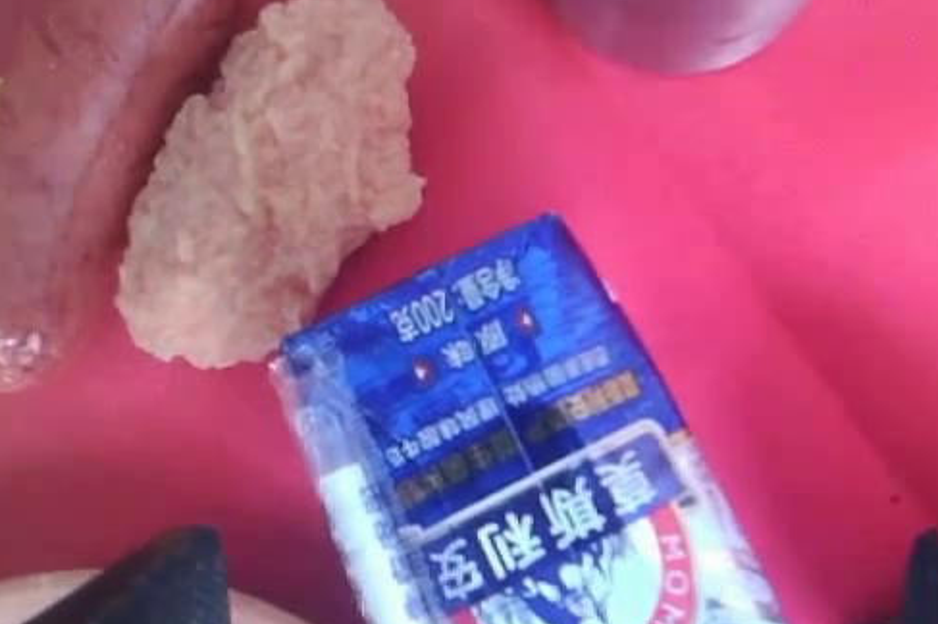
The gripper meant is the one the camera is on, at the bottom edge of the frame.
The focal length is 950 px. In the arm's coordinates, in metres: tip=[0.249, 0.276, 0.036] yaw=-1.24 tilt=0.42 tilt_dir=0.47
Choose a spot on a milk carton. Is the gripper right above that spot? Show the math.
Milk carton: pixel (530, 524)
Where the gripper would land: (576, 593)
Offset right in the image ≈ -0.007 m
Offset up in the image ≈ 0.009 m
Image right, in the arm's axes = (cos(yaw), sin(yaw)) = (cos(-1.24), sin(-1.24)) = (0.325, -0.946)
Image up, in the arm's axes = (-sin(yaw), cos(yaw)) = (0.946, 0.325)
Move = offset right × image right + offset up × image up = -0.007 × (0.325, -0.946) + 0.009 × (0.946, 0.325) = (0.006, 0.010) m
Target = tip + move = (0.249, 0.276) + (0.006, 0.010) = (0.255, 0.286) m
Distance to move = √(0.006² + 0.010²) = 0.012 m
Lined up (within 0.02 m)? 0.012 < 0.02, so yes
